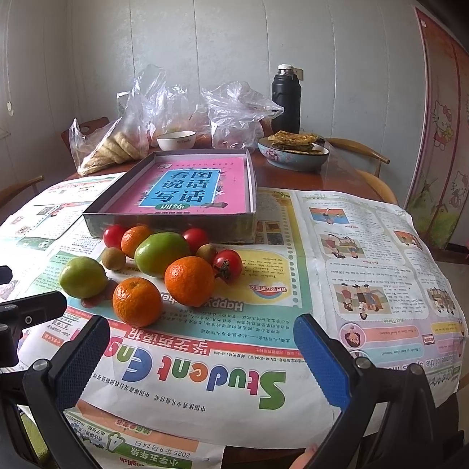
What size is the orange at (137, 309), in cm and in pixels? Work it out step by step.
Actual span ~ 4.1 cm
Endpoints: (137, 277), (137, 327)
Span in the image = 327 - 277 = 50 px
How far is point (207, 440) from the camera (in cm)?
10.2
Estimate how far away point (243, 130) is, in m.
0.507
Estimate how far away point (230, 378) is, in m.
0.138
